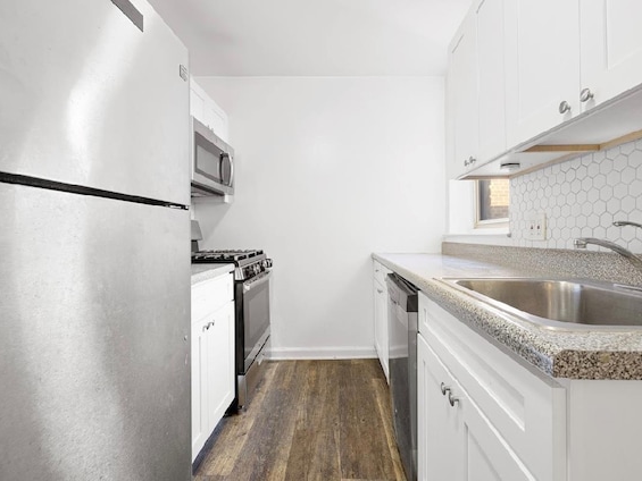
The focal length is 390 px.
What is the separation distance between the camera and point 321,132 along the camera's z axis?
3.33 meters

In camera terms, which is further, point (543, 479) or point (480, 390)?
point (480, 390)

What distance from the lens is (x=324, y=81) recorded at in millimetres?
3315

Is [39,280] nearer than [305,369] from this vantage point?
Yes

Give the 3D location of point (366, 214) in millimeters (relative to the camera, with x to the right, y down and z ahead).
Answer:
(389, -218, 3316)

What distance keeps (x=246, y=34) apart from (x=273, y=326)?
2.22 meters

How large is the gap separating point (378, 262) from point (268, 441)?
1484 mm

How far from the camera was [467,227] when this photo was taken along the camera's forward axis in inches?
127

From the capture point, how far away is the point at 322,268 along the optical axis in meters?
3.32

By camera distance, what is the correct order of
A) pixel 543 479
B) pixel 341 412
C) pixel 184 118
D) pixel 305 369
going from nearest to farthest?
pixel 543 479 < pixel 184 118 < pixel 341 412 < pixel 305 369

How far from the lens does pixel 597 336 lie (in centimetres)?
59

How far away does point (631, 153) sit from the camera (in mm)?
1214

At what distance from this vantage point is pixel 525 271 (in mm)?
1699

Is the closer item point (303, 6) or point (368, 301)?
point (303, 6)

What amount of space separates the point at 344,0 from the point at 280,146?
1322mm

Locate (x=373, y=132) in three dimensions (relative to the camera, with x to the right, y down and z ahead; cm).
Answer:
(45, -92, 331)

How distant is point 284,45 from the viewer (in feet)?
9.16

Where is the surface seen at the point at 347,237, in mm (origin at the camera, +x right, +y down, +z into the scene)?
(224, -24, 3313)

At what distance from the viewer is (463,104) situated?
1895mm

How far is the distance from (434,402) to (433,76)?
288cm

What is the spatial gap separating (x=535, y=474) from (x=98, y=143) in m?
0.97

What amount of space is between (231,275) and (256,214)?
3.81 feet

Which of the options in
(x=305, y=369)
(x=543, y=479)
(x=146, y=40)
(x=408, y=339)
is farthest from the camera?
(x=305, y=369)
